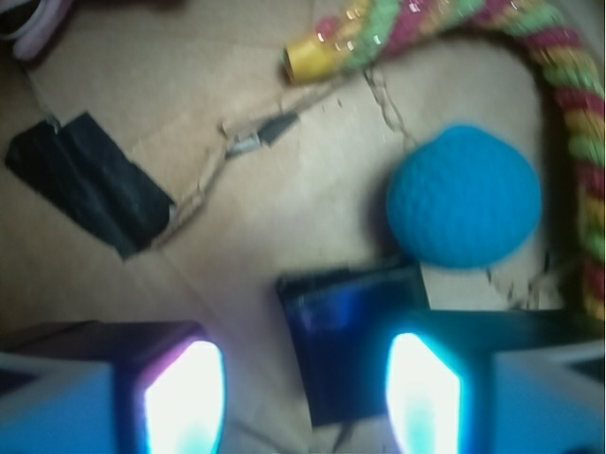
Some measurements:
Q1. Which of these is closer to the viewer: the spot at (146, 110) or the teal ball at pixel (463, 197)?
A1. teal ball at pixel (463, 197)

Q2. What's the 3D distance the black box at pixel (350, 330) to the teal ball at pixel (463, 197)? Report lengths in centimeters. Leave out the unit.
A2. 4.6

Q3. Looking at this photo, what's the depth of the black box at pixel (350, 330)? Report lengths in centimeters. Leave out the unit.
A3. 8.8

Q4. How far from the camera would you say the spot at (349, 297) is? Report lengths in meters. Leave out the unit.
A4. 0.087

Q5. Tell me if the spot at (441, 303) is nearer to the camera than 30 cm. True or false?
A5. true

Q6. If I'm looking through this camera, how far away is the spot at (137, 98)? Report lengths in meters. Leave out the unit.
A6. 0.097

